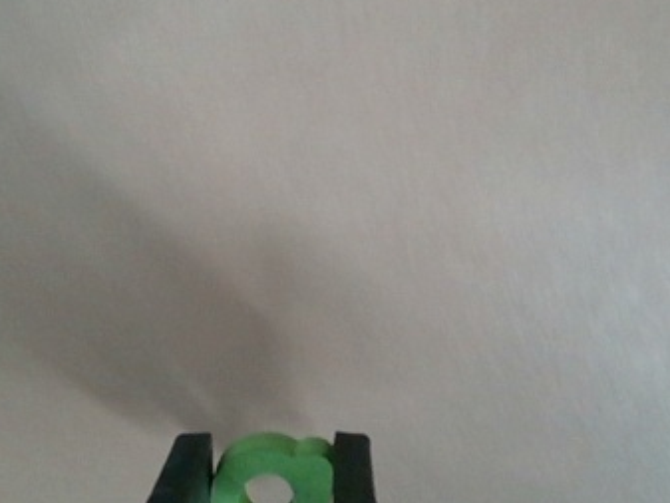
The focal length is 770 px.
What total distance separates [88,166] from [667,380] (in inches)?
5.80

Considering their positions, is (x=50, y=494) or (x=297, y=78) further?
(x=50, y=494)

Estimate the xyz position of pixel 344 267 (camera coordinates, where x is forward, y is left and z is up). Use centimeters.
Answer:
(18.2, -0.2, -0.4)

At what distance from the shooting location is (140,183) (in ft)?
0.579

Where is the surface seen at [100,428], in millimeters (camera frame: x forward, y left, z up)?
(189, 58, -43)

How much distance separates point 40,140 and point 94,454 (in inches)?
3.06

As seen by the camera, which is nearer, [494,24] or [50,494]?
[494,24]

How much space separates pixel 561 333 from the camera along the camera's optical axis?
0.187 metres

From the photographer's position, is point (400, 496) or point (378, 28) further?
point (400, 496)

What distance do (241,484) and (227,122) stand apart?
7.8cm

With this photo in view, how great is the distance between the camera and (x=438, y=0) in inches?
6.68

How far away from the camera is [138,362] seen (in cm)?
18.6

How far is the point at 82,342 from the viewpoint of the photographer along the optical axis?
184 mm

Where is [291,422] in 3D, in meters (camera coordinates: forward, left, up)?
(0.190, 0.011, -0.042)

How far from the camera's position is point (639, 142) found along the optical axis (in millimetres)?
178

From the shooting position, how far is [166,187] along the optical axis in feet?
0.580

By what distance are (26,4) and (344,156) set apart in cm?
7.8

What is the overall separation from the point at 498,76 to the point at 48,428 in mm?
136

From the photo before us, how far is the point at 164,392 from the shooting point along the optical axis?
187mm

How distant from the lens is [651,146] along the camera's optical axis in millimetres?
178

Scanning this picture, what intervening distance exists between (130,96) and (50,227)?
3.6cm
